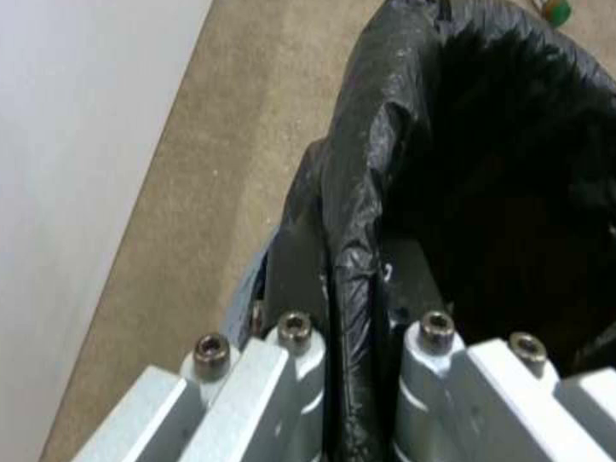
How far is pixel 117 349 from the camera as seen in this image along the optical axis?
492mm

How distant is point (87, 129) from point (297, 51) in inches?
17.36

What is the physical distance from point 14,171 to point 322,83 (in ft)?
1.704

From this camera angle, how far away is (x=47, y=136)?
0.362 m

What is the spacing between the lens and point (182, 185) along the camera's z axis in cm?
60.8

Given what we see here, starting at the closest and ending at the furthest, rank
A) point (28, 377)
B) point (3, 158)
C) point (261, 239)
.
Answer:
1. point (3, 158)
2. point (28, 377)
3. point (261, 239)

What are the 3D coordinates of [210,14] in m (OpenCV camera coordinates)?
(-0.182, -0.304, 0.778)

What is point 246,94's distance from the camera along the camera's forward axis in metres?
0.705

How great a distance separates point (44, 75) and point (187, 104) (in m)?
0.334

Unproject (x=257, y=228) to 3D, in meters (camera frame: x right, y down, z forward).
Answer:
(-0.072, -0.002, 0.596)

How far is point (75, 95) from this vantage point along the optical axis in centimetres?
39.4

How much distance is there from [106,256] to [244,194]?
0.655 feet

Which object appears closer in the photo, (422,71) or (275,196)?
(422,71)

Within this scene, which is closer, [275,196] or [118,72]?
[118,72]

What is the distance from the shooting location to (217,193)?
61.0cm

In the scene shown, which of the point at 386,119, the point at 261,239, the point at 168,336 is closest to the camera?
the point at 386,119

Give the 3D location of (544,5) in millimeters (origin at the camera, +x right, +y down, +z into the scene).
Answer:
(517, -369, 915)

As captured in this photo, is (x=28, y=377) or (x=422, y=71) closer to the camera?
(x=422, y=71)

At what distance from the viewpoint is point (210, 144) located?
0.646 m

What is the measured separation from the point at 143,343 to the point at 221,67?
388 millimetres

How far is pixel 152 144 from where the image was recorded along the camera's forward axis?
0.597 metres

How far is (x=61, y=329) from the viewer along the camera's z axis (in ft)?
1.405

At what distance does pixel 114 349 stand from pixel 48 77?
0.248 meters
